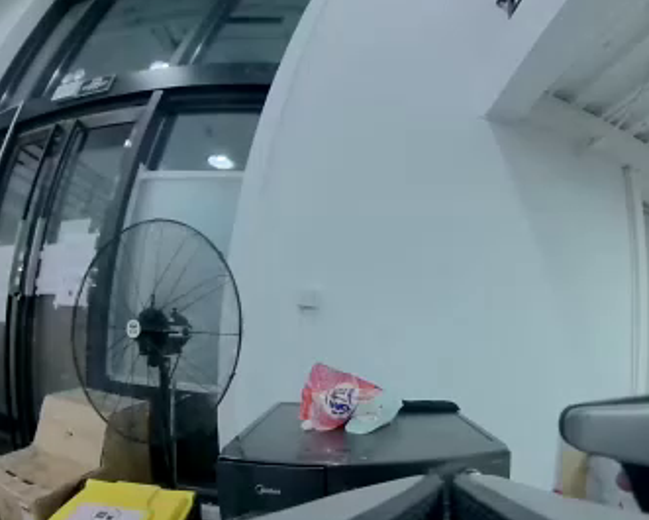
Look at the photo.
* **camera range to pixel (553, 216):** 132.3 cm
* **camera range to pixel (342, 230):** 139.2 cm
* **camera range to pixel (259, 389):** 124.6 cm
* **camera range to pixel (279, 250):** 139.7 cm
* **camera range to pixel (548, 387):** 107.9 cm
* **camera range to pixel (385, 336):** 124.7 cm
